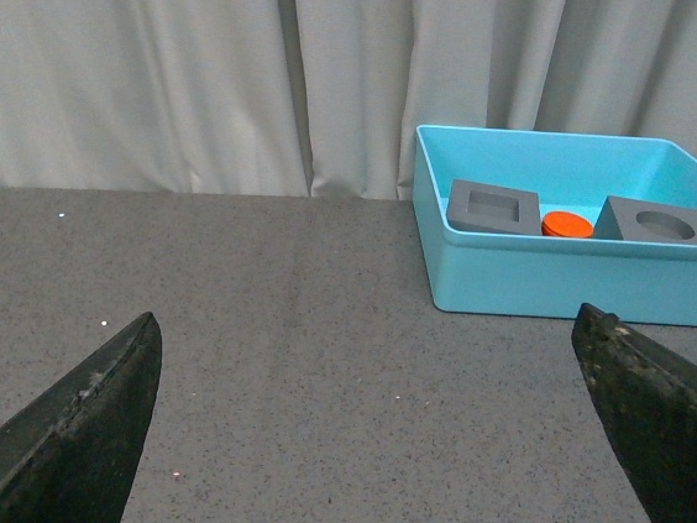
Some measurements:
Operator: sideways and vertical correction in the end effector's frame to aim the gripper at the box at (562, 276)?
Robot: It's 21.6 centimeters right and 18.9 centimeters down in the gripper's frame.
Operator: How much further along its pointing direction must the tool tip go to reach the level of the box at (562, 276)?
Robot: Approx. 28.8 centimeters.
